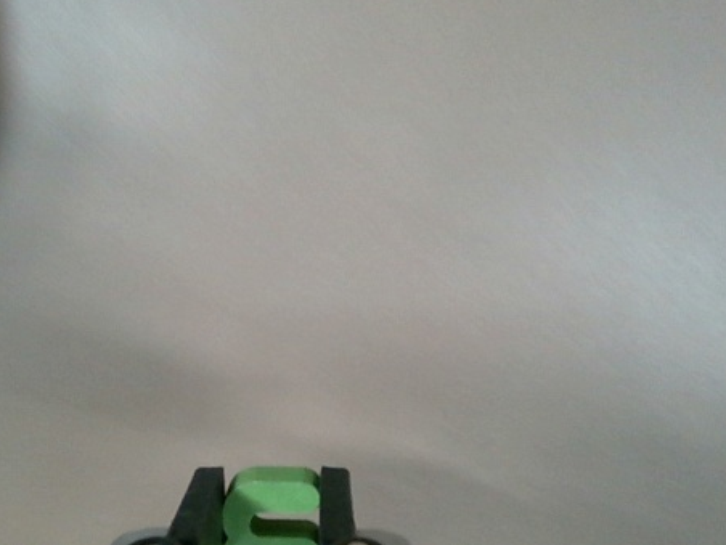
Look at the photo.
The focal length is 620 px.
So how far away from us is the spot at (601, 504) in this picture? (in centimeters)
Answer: Approx. 23.4 centimeters.
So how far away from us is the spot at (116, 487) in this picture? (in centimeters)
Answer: Approx. 22.4 centimeters.
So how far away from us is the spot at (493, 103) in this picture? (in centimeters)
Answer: Approx. 21.8 centimeters.
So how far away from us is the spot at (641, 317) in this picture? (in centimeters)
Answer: Approx. 22.8 centimeters.
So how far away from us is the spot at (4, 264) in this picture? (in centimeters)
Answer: Approx. 21.3 centimeters.
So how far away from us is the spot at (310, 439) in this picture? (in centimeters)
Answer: Approx. 22.6 centimeters.
